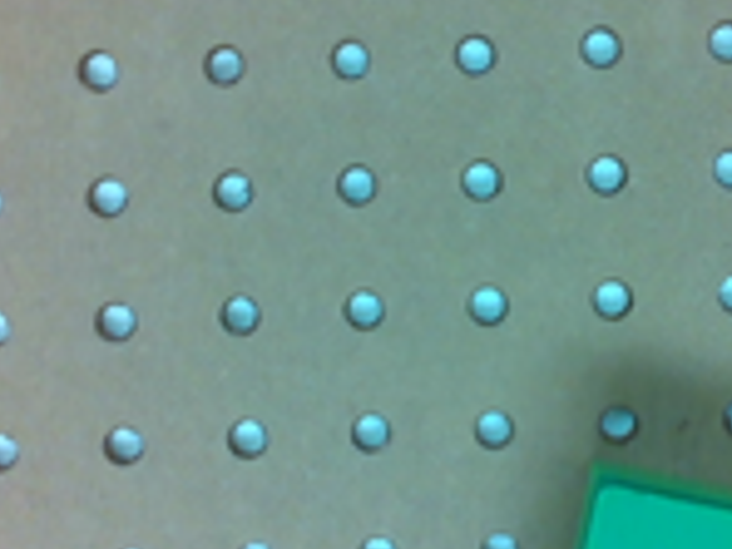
Question: The spot at x=675, y=225 from the spot at x=333, y=442, distance? In centimetres, please. A rough figure will do. Format: JSON
Answer: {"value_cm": 8}

Question: The spot at x=76, y=274 from the spot at x=685, y=229, distance? In centimetres, please. A rough figure will do. Format: JSON
Answer: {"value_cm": 12}

Question: The spot at x=620, y=61 from the spot at x=101, y=328, distance? In centimetres, please. A rough figure will do. Format: JSON
Answer: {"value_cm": 12}

Question: Camera distance of the spot at x=685, y=229? In centimetres, please. A rough figure will do. Format: JSON
Answer: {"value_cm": 30}

Question: distance from camera to the spot at x=333, y=442? In centimetres, please. A rough figure will do. Format: JSON
Answer: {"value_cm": 31}

